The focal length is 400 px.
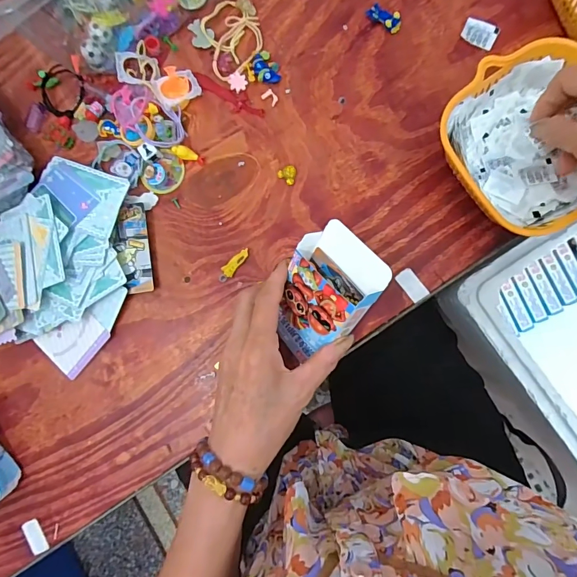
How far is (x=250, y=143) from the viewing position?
0.397m

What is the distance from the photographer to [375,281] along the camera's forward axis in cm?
28.7

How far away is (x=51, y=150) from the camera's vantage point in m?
0.415

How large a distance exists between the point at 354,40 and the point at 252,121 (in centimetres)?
12.9

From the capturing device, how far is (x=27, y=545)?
389 mm

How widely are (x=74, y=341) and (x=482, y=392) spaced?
0.464 meters

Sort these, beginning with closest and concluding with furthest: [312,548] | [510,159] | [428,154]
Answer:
[312,548] < [510,159] < [428,154]

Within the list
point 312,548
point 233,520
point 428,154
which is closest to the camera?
point 312,548

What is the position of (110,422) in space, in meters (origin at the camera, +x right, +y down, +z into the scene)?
(-0.175, 0.132, 0.391)

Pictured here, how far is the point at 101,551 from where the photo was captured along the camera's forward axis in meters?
1.024

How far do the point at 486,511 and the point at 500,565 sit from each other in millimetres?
36

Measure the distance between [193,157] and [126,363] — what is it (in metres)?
0.215

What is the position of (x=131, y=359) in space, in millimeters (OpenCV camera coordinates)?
(-156, 70, 395)

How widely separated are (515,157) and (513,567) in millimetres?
301

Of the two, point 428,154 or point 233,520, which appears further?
point 428,154

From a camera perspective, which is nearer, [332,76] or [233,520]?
[233,520]

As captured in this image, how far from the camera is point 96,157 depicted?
1.323ft

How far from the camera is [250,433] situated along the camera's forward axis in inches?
10.89

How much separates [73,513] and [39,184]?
12.72 inches

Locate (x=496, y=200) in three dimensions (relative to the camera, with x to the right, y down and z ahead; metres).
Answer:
(0.174, -0.074, 0.333)

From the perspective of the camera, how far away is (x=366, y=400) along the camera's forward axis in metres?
0.523

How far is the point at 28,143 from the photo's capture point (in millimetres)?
409

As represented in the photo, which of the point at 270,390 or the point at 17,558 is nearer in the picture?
the point at 270,390
